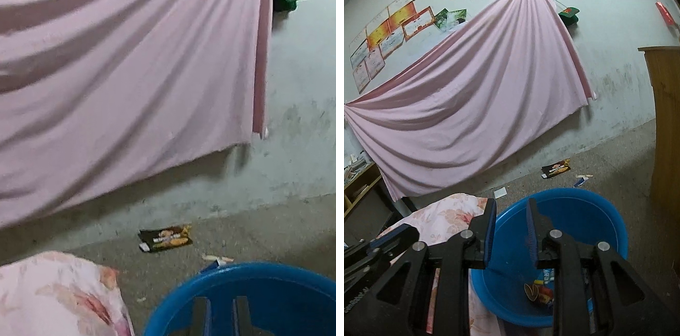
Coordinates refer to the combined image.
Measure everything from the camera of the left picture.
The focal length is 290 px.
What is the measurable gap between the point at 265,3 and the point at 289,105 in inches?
20.82

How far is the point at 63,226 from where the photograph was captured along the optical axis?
1.140 metres

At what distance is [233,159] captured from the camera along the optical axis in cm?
133.2

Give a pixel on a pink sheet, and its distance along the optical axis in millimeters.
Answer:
(48, 91), 925 millimeters

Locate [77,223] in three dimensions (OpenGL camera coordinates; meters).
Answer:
(-0.378, -0.214, -1.161)

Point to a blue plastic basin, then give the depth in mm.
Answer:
(311, 306), 323 mm

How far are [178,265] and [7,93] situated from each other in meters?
0.897

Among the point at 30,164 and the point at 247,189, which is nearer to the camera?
the point at 30,164

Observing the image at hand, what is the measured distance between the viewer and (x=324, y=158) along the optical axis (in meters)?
1.546

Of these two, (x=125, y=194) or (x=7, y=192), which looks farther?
(x=125, y=194)

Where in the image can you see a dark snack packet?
(165, 238)

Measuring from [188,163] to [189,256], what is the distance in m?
0.396

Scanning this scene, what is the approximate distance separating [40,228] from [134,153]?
1.611ft

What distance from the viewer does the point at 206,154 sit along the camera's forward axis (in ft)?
3.873

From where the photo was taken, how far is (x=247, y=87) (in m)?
1.126

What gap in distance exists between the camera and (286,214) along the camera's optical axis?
143.5cm

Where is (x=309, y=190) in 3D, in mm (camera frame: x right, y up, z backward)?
(829, -112, -1588)

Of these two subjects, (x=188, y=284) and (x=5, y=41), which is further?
(x=5, y=41)

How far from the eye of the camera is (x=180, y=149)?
1135 millimetres

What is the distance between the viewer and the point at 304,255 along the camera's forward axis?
1.104m
